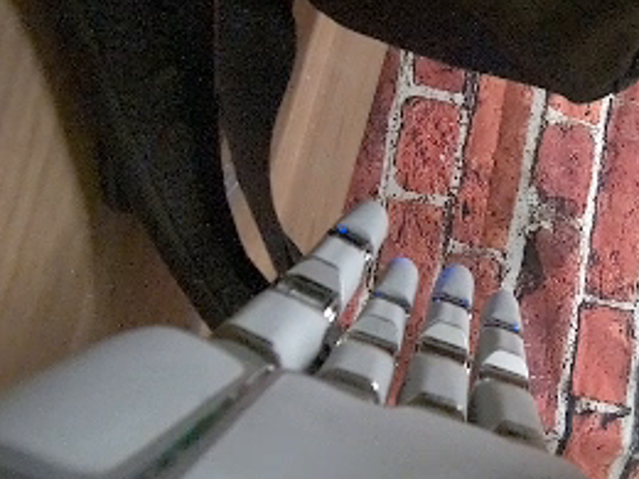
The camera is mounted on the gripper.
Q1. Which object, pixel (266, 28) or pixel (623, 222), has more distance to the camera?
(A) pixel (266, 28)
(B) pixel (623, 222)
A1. B

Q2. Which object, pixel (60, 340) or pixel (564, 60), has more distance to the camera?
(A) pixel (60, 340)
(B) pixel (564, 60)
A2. A

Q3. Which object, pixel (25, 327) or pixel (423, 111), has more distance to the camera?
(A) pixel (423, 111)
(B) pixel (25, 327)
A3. A

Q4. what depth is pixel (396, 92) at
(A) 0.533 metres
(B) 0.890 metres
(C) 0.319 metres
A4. A

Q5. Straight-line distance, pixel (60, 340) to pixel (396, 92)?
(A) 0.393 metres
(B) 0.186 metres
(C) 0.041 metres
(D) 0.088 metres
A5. A

